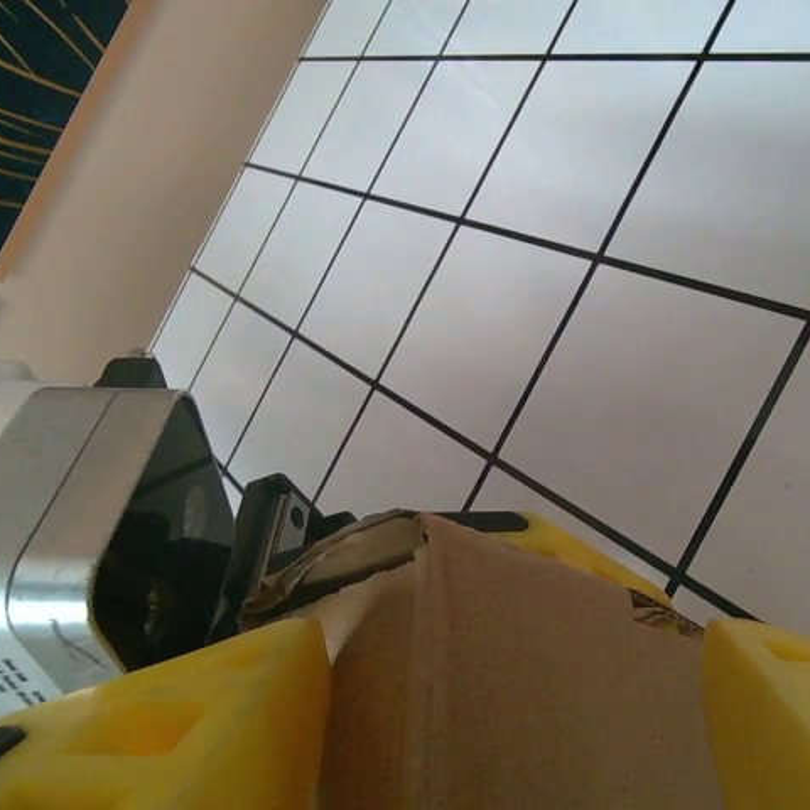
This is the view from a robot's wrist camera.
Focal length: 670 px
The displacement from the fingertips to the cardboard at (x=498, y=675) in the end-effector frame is 0.2 cm left, 0.4 cm down and 0.0 cm forward.
